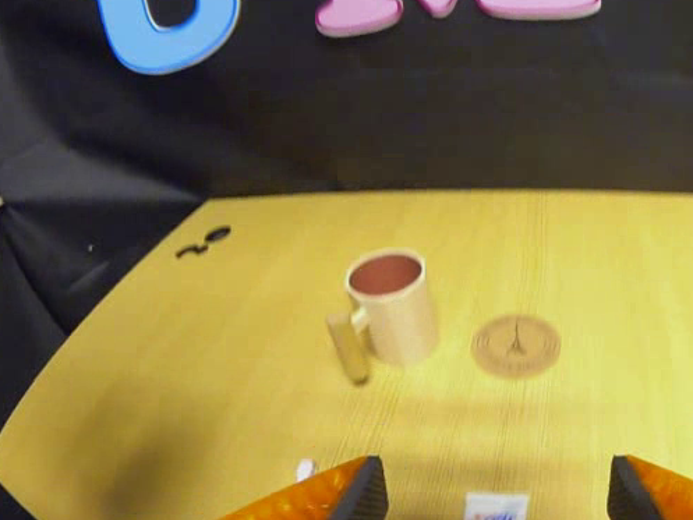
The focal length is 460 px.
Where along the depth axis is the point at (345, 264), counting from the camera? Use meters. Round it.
approximately 0.60 m
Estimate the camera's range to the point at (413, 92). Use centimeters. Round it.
approximately 58 cm
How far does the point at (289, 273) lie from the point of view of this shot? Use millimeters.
approximately 621 mm
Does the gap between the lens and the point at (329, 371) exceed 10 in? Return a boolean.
true
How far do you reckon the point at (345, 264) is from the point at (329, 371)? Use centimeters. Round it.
approximately 21 cm
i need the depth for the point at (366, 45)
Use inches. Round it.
approximately 21 in
